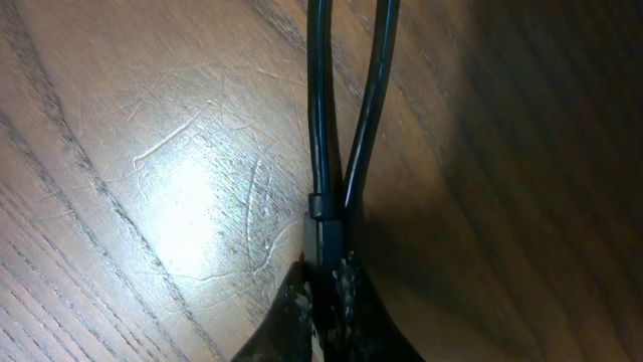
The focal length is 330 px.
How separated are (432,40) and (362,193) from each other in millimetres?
44

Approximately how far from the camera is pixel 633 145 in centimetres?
8.5

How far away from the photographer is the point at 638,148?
0.279 ft

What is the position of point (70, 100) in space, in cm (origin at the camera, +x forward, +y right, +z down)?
(9.1, -7.0, -2.2)

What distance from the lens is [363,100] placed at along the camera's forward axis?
0.09 m

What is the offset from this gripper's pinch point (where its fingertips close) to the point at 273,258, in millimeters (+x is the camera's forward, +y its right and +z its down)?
(2, -13, -11)

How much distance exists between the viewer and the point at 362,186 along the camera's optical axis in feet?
0.30

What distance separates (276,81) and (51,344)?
0.11m

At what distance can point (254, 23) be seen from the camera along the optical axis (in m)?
0.08

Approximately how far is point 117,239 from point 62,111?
0.04 metres

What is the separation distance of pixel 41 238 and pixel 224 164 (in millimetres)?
64

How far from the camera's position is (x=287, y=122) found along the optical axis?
8.9 centimetres

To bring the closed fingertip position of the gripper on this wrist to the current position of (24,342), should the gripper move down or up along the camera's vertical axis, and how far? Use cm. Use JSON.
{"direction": "down", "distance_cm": 1.9}

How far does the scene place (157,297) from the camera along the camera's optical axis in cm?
10.2

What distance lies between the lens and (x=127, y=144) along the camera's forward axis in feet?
0.30

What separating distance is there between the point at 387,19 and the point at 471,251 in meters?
0.07

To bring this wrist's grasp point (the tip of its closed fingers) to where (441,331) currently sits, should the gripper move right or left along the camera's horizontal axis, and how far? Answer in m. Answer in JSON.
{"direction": "right", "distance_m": 0.038}

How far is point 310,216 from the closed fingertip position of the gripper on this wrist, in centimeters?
2.5

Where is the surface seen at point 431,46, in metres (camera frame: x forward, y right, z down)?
(0.083, 0.029, -0.034)

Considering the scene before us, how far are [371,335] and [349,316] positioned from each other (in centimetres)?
1.2

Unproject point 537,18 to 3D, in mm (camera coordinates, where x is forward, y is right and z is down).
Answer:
(80, 54, -40)

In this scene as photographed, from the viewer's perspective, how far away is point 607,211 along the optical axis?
0.09m
